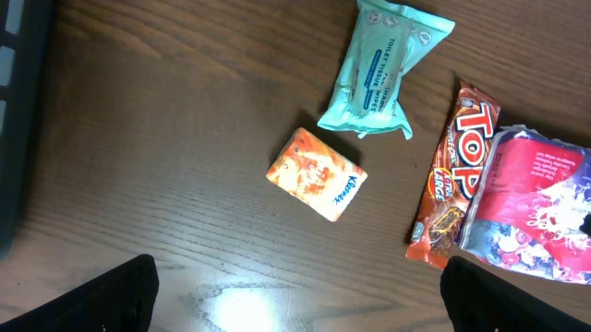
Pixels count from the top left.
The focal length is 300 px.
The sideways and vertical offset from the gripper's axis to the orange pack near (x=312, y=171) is 0.013 metres to the right and 0.045 metres down.
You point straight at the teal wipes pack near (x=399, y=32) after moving 0.082 metres to the right and 0.063 metres up.
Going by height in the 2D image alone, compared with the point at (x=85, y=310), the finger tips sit higher.
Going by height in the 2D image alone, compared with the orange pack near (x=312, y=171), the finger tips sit lower.
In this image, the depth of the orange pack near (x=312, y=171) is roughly 0.256 metres.
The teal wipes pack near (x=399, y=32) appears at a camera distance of 0.240 metres.
